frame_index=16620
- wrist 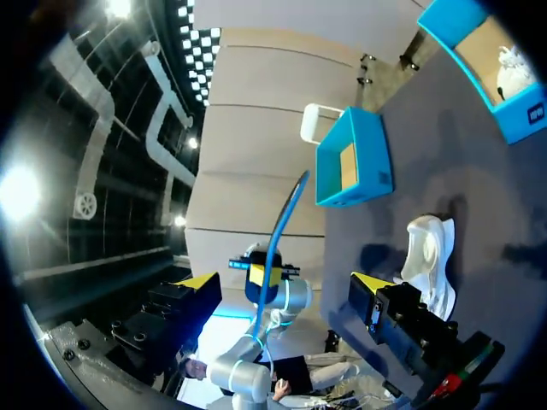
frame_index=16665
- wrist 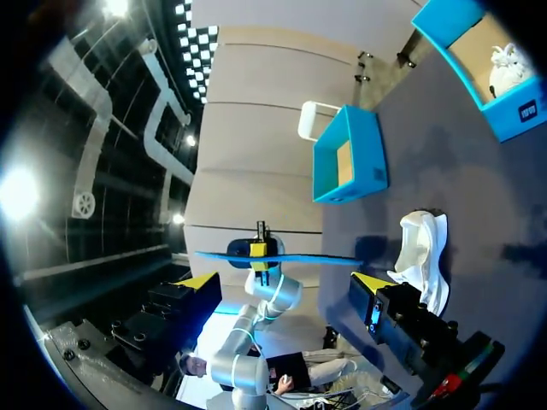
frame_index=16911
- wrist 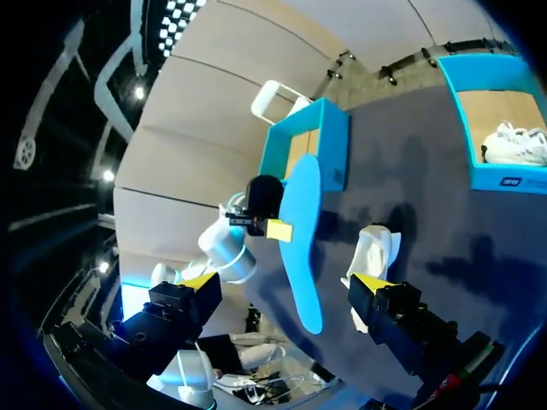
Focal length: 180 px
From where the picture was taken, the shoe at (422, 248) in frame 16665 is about 0.34 metres away.
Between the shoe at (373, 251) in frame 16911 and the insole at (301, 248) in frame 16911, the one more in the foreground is the insole.
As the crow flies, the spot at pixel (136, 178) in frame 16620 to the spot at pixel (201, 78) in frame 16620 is 3.22 metres.
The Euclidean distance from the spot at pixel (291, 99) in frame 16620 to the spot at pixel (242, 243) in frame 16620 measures 1.69 metres.
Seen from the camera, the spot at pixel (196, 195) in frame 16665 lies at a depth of 1.75 metres.
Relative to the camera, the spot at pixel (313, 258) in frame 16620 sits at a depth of 1.86 metres.
